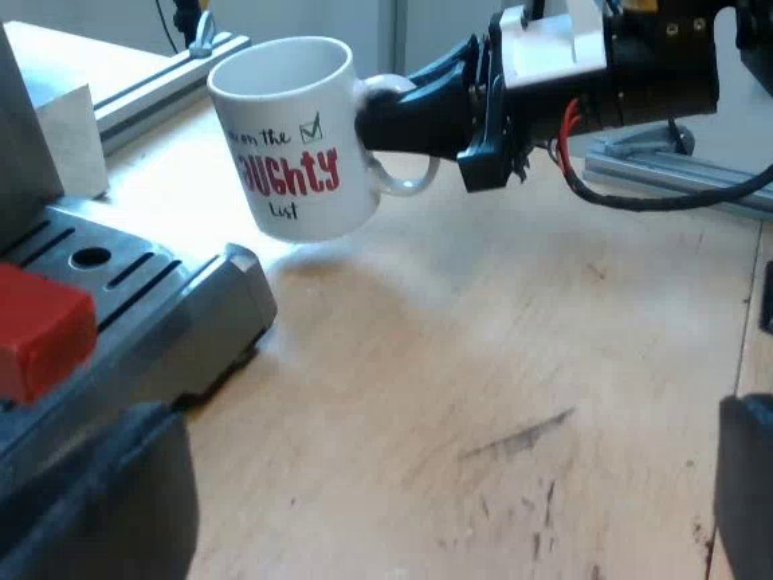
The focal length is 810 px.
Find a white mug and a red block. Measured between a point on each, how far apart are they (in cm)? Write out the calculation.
White mug: at (287, 97), depth ≈ 41.6 cm
Red block: at (46, 314), depth ≈ 15.8 cm
Difference across the image ≈ 9.9 cm
Depth difference = 41.6 - 15.8 = 25.8 cm
Straight-line distance = sqrt(difference across the image^2 + depth difference^2) = sqrt(9.9^2 + 25.8^2) = 27.6 cm
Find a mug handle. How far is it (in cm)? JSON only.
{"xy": [389, 184], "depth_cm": 49.0}
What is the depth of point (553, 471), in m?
0.384
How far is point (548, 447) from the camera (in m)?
0.396
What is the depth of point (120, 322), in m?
0.363
